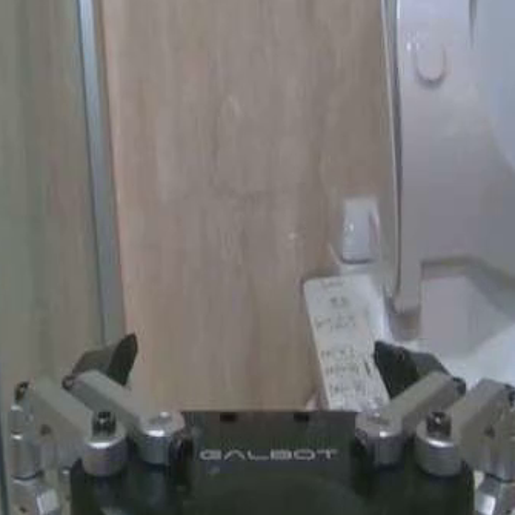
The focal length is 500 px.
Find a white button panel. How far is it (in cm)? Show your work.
Location: (342, 349)
Opposite edges: (314, 348), (374, 338)
Span in pixels = √((374 - 314)² + (348 - 338)²) = 61 px
Real span ≈ 6.3 cm
Depth = focal length · real span / span in pixels = 500 · 6.3 / 61 = 51.6 cm
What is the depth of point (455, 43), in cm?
51.5
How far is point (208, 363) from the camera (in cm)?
87.5
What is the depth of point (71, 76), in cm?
83.2
